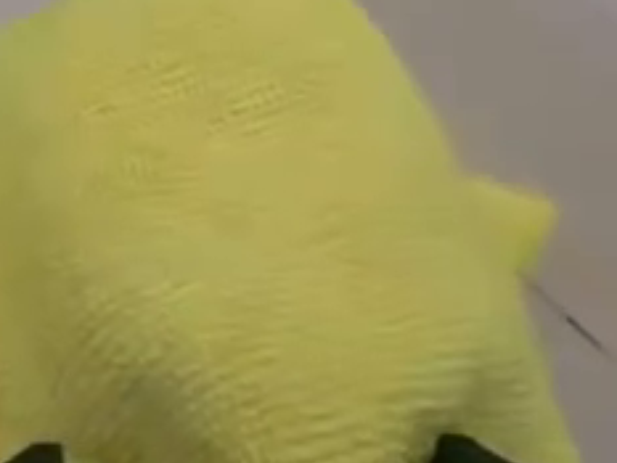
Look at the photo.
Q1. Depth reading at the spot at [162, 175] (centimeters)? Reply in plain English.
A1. 12.9 cm.

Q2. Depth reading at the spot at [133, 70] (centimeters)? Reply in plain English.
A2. 13.9 cm.

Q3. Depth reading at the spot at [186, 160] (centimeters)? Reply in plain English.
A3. 13.2 cm.

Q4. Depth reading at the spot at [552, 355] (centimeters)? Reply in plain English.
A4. 16.4 cm.

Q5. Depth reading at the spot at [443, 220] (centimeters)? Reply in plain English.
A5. 13.2 cm.

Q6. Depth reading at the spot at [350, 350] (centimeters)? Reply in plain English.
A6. 11.5 cm.

